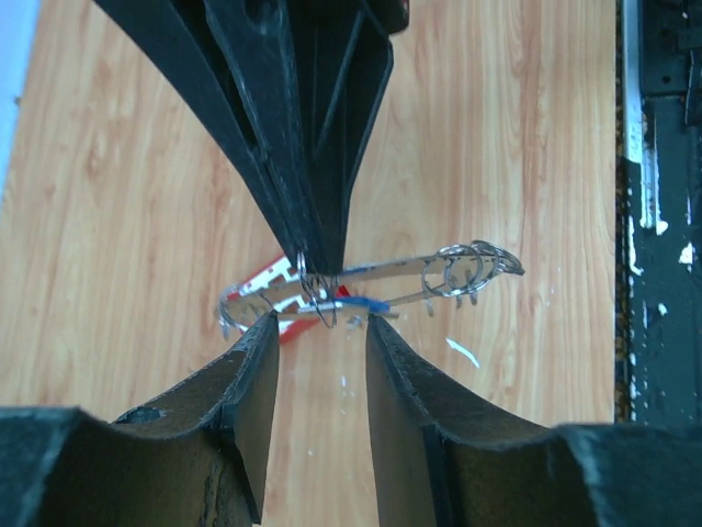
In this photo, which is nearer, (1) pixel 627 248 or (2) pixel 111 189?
(1) pixel 627 248

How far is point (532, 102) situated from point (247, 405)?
1.355ft

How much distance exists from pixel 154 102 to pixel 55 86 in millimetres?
176

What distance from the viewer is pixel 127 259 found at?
518 mm

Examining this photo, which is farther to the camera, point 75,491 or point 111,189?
point 111,189

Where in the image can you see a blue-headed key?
(363, 301)

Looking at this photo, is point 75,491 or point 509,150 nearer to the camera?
point 75,491

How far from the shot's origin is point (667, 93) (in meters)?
0.385

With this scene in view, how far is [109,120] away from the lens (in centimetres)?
56.4

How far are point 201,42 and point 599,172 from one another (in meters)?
0.365

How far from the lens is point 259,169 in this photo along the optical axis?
0.133 metres

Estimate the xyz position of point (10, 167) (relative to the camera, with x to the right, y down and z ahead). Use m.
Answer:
(-0.454, -0.128, 0.605)

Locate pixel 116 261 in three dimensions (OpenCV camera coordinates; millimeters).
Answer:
(-266, -2, 523)

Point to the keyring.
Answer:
(423, 267)

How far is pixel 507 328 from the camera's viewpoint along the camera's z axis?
39.1cm

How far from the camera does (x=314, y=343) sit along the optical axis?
43.7 cm

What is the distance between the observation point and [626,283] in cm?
37.3

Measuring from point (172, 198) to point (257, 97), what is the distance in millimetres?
432

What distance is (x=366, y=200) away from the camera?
44.6 centimetres
